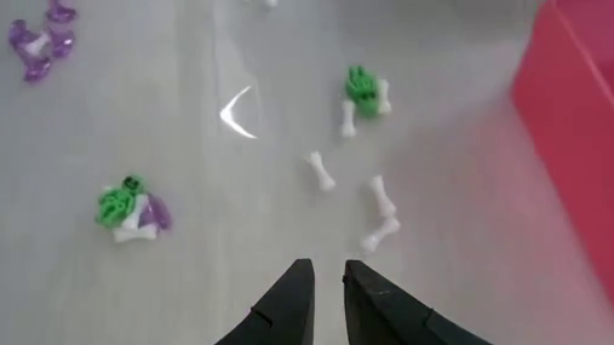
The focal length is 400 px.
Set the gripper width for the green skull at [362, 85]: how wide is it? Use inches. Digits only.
0.8
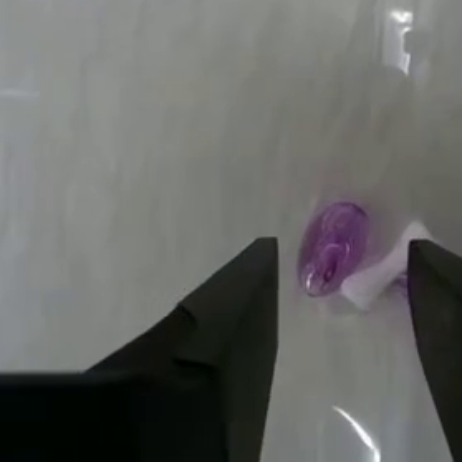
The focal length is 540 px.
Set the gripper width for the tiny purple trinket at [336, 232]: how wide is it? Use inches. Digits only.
0.6
